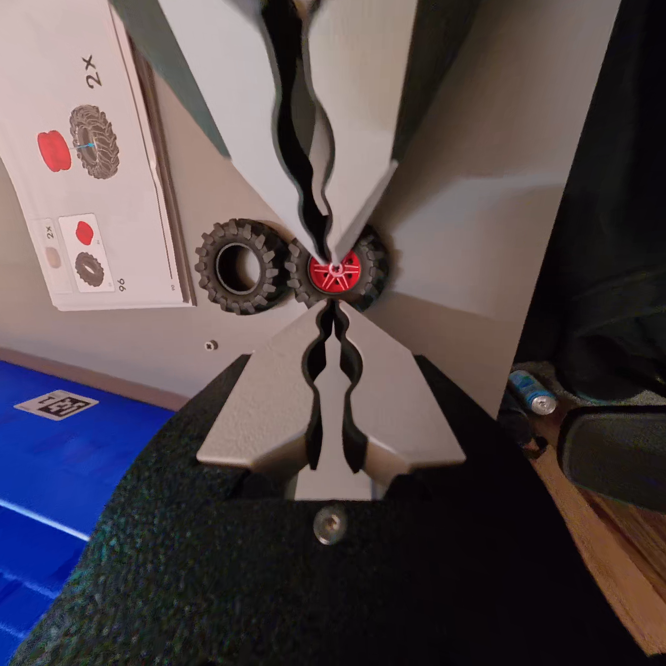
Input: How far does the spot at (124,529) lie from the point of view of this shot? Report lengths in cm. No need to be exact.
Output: Approximately 5 cm.
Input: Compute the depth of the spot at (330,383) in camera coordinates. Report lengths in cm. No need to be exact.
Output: Close to 19 cm.
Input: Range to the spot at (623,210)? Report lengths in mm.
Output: Maybe 144 mm.
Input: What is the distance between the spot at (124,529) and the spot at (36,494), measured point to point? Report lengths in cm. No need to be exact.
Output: Just about 15 cm.
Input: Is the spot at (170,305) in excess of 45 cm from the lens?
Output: Nope.
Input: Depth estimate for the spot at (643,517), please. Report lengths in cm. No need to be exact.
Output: It's roughly 46 cm from the lens.
